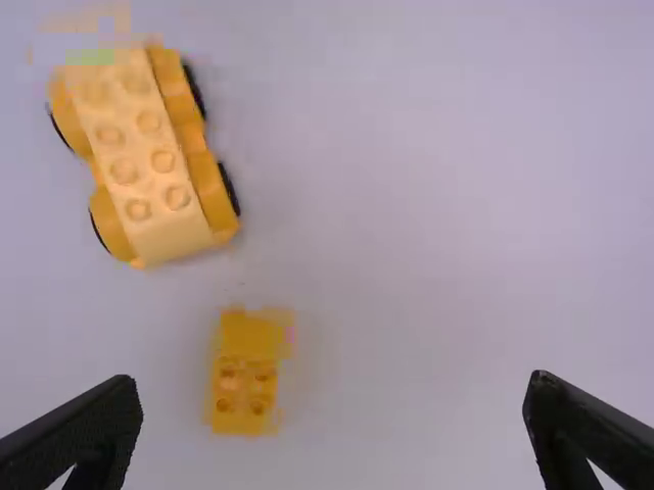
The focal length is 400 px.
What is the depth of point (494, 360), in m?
0.238
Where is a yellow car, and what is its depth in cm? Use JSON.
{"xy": [128, 111], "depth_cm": 16.1}
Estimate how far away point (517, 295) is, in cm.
24.0
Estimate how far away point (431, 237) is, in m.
0.229
